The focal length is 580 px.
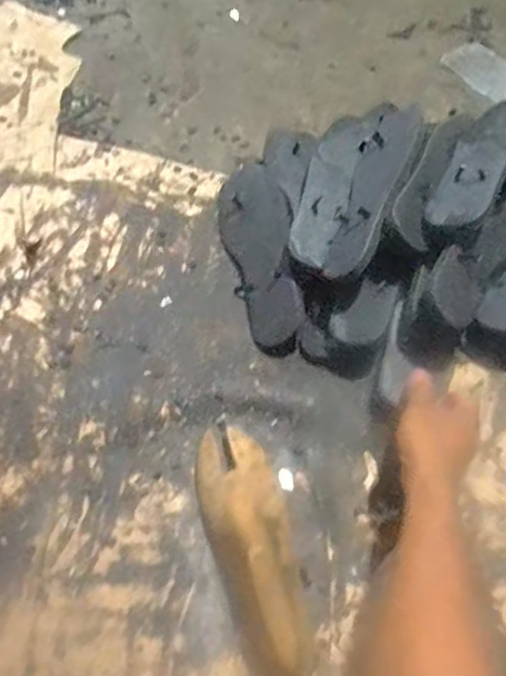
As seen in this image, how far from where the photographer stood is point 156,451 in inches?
24.87

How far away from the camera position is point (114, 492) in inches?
23.83

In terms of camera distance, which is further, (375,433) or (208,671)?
(375,433)

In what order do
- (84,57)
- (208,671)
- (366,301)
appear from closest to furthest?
(208,671), (366,301), (84,57)

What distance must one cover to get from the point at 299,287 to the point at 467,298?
186 mm

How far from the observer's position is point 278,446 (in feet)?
2.079

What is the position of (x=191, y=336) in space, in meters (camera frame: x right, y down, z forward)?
(-0.074, -0.002, 0.700)

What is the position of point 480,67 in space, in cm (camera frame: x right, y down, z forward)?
(39.3, -46.6, 99.0)

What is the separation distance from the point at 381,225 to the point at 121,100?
558 mm

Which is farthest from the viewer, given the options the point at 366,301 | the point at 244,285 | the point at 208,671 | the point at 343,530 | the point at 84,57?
the point at 84,57

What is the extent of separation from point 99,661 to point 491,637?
0.357m

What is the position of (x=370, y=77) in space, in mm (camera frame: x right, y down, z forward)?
(199, -440, 974)

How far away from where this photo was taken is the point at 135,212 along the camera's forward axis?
80.6 cm

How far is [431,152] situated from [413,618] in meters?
0.483

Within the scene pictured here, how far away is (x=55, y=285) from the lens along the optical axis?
2.418 feet

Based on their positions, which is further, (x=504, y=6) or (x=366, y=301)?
(x=504, y=6)

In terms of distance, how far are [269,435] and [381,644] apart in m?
0.286

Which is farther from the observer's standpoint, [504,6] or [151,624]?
[504,6]

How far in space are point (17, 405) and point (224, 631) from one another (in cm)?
32.5

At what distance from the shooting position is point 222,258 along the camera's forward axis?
760 mm

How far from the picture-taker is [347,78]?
0.966 meters

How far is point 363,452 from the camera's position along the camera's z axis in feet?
2.051

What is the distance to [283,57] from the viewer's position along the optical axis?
3.216 feet
